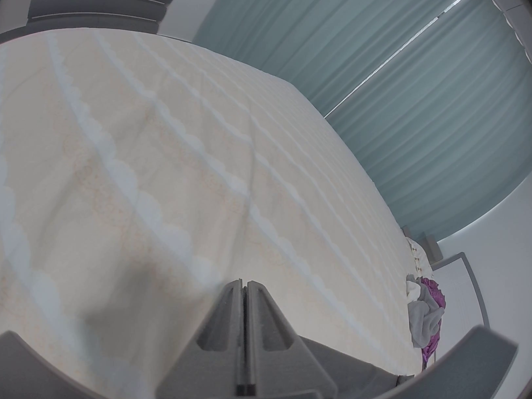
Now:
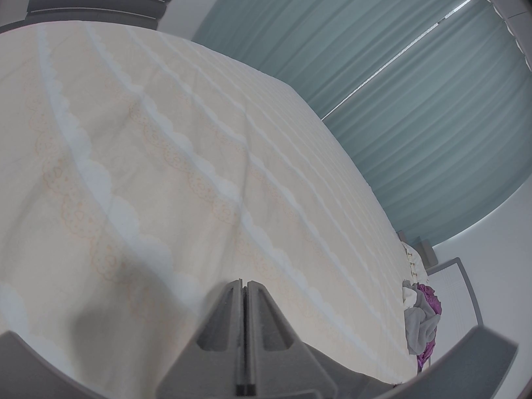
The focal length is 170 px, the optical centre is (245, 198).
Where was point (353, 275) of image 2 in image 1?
[355, 266]
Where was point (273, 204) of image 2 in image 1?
[278, 198]
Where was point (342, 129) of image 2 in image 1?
[345, 126]
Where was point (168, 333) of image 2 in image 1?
[189, 309]
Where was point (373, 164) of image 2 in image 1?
[376, 160]
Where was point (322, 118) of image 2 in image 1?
[325, 116]
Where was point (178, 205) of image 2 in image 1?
[195, 198]
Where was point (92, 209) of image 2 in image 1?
[120, 202]
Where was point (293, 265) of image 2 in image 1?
[297, 253]
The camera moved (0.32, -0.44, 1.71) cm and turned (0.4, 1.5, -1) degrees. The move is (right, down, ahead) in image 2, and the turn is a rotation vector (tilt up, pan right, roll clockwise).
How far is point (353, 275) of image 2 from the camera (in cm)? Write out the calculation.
Match in image 1: (355, 266)
Lens distortion: too large to triangulate
Depth by eye ≈ 22.6 cm
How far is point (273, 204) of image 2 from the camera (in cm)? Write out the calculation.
Match in image 1: (278, 198)
Lens distortion: small
Corrected for the turn = (278, 198) rotated by (-0.4, -1.5, 1) degrees = (273, 200)
Disparity in y = 200 − 204 = -4 px, too small to triangulate
Depth by eye ≈ 18.1 cm
